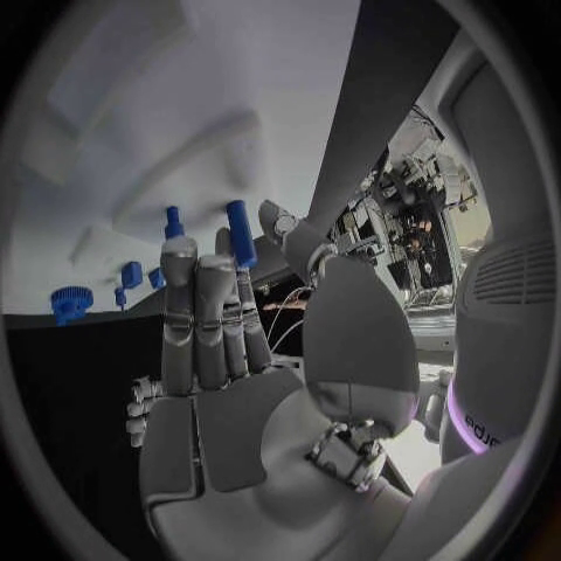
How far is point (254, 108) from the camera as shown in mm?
61

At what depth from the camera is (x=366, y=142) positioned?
109 millimetres

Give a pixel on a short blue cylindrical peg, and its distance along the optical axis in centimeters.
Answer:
[242,231], 11.3 centimeters

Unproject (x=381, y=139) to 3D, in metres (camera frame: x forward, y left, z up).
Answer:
(0.108, -0.102, 0.108)

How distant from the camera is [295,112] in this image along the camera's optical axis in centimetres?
7.0

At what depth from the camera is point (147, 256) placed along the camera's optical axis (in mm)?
127

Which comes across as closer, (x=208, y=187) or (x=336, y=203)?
(x=208, y=187)

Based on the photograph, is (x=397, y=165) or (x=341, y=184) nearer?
(x=341, y=184)

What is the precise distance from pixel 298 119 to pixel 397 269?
332.8 cm

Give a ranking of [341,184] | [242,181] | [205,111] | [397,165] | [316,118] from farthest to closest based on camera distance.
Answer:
[397,165] > [341,184] > [242,181] > [316,118] > [205,111]

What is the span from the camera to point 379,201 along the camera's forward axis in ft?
5.95

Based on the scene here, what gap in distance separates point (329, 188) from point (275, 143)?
0.367 feet

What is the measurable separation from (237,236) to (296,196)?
8.5 cm

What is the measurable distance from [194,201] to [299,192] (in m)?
0.10

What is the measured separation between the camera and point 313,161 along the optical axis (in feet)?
0.38

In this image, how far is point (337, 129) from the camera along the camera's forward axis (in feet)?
0.30

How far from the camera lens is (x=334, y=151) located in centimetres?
11.5

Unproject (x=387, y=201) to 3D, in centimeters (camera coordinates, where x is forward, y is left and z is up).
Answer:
(177.3, -155.9, 87.4)
